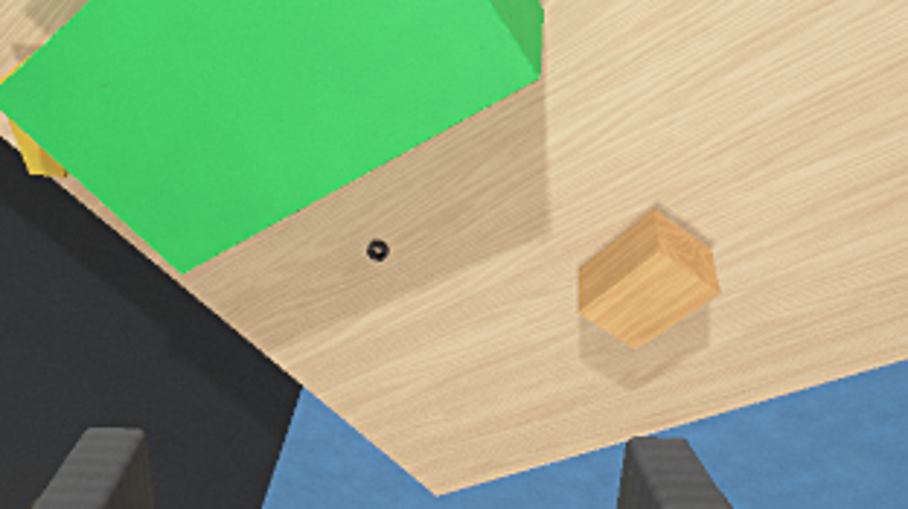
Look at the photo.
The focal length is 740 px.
Input: sideways offset the box at (286, 27) vs gripper
Round it.
Output: left 5 centimetres
Input: Measure how far the block at (647, 280) is from the gripper's fingertips. Round it.
Output: 35 centimetres
Input: Should the jaws be shifted right to match up with the point at (117, 143)?
Output: no
Input: What forward advance puts the fingertips level with the box at (286, 27)? Round it.
Output: 24 centimetres
